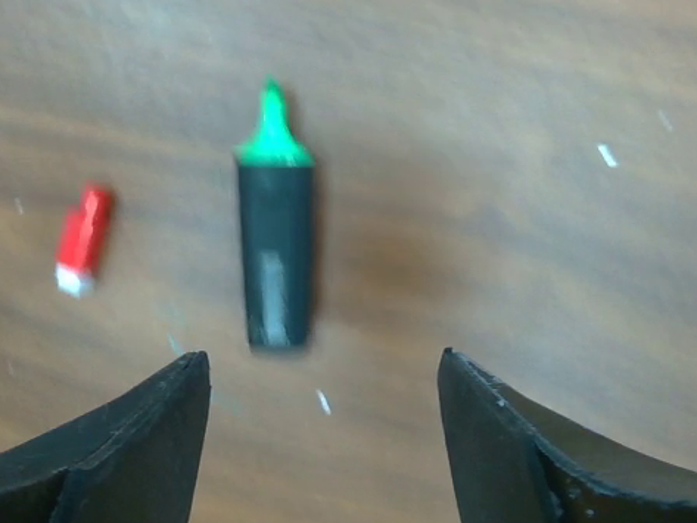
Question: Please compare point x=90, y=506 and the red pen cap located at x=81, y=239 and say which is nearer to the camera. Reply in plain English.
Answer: Pretty sure it's point x=90, y=506.

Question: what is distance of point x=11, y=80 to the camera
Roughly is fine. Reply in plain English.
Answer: It's 0.22 metres away.

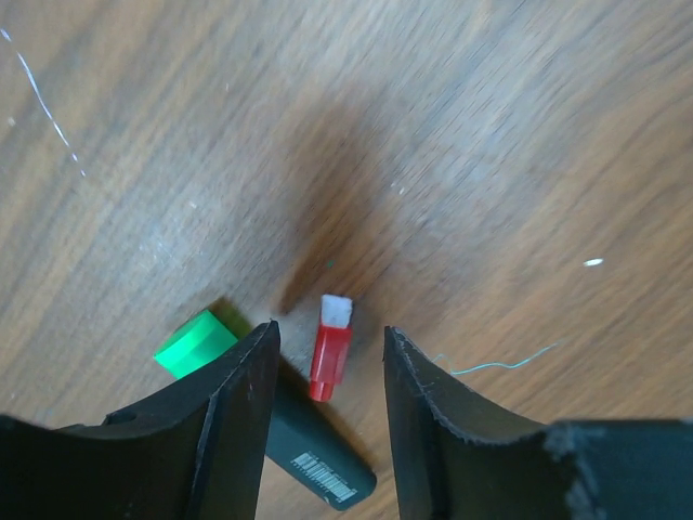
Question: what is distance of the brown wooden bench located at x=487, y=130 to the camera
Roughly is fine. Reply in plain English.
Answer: It's 0.14 metres away.

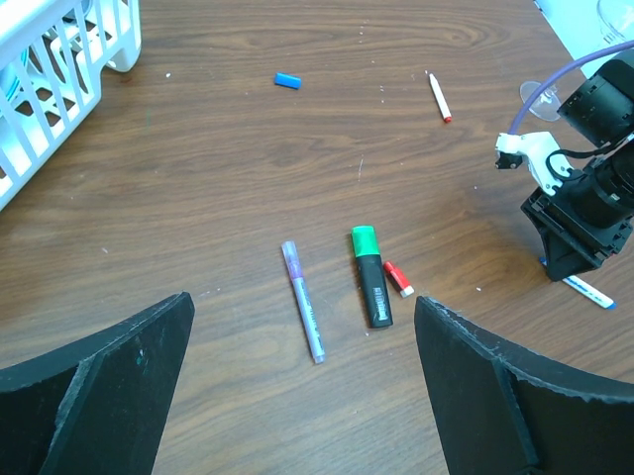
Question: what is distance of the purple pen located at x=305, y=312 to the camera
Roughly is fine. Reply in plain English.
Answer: It's 0.36 metres away.

